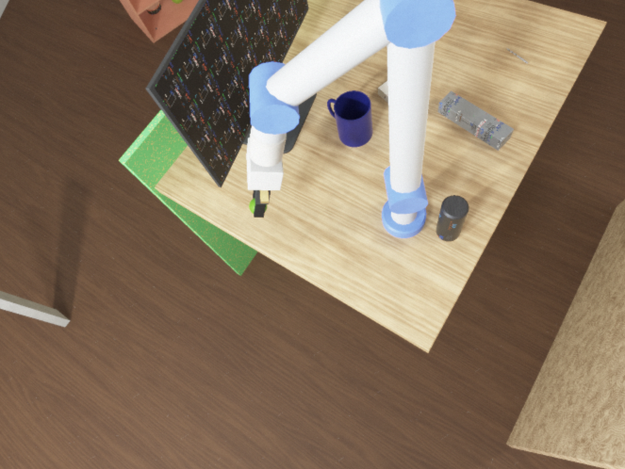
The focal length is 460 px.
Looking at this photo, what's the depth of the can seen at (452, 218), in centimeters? 91.1
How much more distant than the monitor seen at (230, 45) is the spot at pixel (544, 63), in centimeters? 24.6
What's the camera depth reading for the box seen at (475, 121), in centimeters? 108.4
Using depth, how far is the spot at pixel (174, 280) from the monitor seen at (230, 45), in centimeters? 128.7
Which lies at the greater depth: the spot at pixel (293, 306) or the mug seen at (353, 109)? spot at pixel (293, 306)
